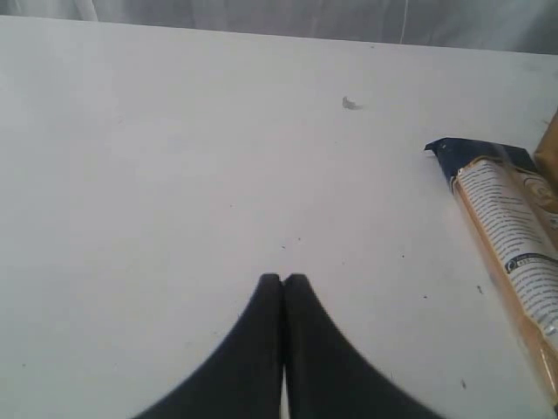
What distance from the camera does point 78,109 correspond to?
49.2 centimetres

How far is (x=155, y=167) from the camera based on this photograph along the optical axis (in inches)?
16.08

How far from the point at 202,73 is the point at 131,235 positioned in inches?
12.29

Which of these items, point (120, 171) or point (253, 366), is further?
point (120, 171)

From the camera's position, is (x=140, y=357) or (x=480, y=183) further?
(x=480, y=183)

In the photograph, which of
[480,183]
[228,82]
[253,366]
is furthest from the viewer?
[228,82]

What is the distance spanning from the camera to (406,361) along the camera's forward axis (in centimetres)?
25.9

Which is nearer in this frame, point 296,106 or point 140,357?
point 140,357

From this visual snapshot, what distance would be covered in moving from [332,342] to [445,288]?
24.9cm

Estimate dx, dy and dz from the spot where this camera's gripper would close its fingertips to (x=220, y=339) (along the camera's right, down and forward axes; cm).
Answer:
(-3.7, 6.0, 14.7)

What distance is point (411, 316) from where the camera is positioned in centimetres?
28.4

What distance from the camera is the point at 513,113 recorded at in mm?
511

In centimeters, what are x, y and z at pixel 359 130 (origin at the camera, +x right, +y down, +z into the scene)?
(9.0, -6.6, 47.2)

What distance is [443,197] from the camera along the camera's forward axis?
383 millimetres

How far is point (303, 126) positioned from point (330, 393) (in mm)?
423

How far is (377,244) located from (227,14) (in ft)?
1.951

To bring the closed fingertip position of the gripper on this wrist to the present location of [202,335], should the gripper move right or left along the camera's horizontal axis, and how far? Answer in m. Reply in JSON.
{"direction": "left", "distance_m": 0.048}

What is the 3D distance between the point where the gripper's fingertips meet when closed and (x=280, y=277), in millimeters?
188

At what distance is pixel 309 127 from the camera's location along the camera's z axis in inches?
18.66

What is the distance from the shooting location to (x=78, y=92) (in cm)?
52.8

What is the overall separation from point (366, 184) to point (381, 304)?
5.22 inches

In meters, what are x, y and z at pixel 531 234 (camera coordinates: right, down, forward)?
(0.177, 0.031, 0.302)

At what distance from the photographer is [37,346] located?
261 millimetres

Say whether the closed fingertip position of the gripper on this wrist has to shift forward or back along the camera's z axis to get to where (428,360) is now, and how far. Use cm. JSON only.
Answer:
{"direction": "forward", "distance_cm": 14.0}

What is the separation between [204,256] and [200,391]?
0.850 ft

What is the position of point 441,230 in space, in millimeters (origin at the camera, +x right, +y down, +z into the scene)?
(133, 33, 350)

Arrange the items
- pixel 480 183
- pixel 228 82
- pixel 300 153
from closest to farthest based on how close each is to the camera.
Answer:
pixel 480 183 → pixel 300 153 → pixel 228 82
